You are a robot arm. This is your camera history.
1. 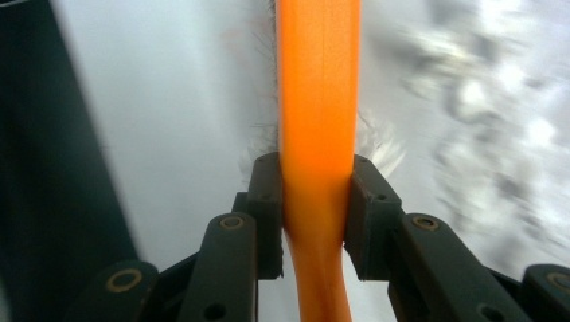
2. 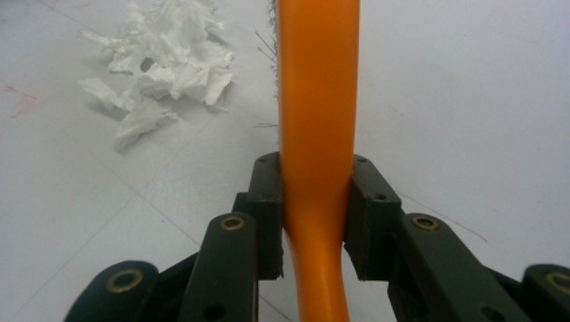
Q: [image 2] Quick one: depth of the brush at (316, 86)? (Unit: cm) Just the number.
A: 8
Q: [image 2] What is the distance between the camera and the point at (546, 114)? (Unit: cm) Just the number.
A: 19
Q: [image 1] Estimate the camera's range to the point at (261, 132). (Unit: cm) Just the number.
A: 16
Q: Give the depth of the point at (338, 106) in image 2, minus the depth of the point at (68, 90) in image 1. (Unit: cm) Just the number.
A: -8
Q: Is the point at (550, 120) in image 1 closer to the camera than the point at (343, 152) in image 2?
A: no
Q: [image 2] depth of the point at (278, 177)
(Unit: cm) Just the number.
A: 9
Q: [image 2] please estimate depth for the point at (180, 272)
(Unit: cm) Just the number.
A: 7
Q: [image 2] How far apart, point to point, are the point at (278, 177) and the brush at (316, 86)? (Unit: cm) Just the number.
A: 3
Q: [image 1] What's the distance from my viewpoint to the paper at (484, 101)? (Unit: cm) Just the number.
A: 16
